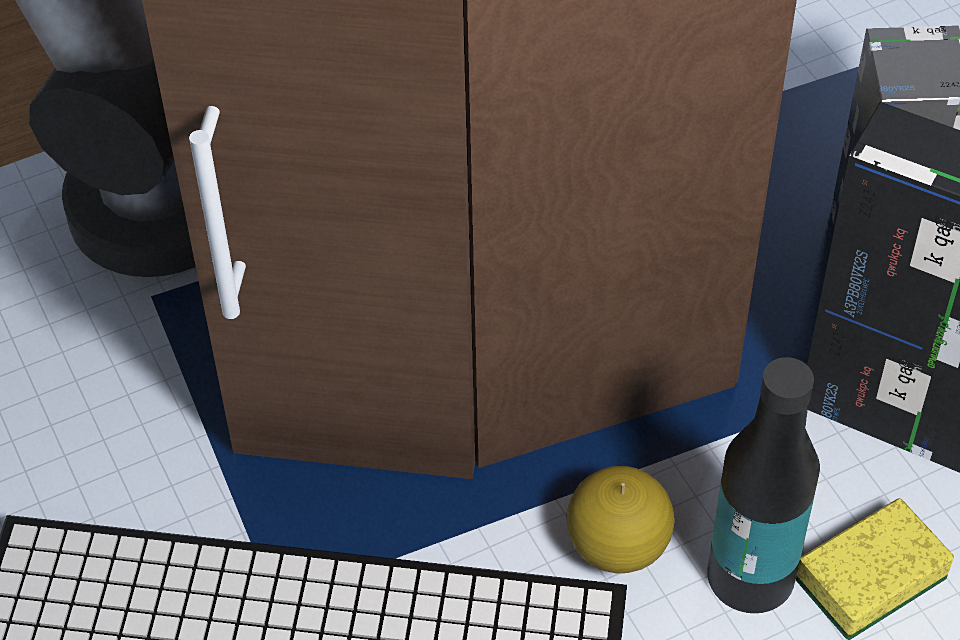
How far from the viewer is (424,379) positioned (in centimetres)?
131.2

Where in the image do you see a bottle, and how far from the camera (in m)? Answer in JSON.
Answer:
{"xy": [766, 495], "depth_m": 1.224}

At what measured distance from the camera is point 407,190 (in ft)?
3.81

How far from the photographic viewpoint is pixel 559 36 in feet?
3.60

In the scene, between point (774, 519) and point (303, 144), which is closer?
point (303, 144)

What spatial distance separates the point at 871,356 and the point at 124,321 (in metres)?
0.56

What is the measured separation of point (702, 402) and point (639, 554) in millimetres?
169

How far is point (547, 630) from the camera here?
131.2cm

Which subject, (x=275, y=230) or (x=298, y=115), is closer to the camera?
(x=298, y=115)

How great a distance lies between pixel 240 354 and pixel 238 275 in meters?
0.10

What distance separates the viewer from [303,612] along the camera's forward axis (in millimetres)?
1322

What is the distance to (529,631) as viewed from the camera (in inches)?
51.76

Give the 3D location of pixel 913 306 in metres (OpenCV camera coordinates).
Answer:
(0.284, -0.009, 1.296)

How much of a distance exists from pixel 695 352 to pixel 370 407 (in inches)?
9.25

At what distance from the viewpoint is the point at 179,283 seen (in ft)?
4.98

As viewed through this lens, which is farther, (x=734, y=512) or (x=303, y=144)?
(x=734, y=512)

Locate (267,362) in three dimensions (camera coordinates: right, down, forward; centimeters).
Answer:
(-14.2, 2.8, 132.2)

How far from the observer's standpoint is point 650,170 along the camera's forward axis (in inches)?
47.99
